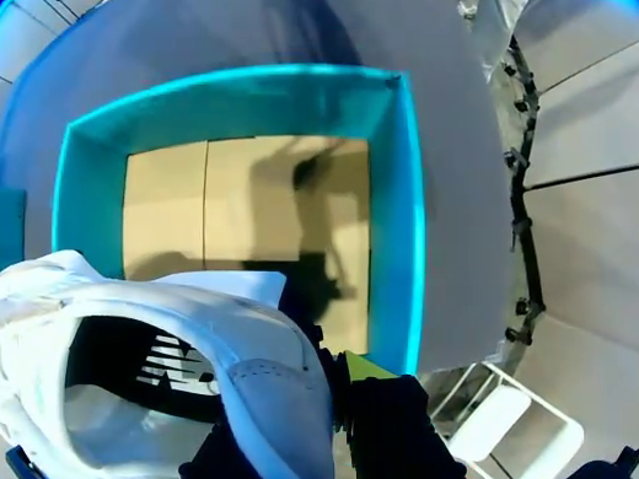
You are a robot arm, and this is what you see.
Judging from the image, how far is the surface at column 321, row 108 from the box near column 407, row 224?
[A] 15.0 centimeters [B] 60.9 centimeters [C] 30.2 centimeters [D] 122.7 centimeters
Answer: [A]
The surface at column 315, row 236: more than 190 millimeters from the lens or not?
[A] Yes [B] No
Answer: [A]
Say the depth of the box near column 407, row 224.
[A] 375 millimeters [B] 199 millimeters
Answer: [B]
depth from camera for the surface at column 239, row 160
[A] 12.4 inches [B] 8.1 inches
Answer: [A]
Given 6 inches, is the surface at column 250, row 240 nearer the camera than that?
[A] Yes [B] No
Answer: [B]
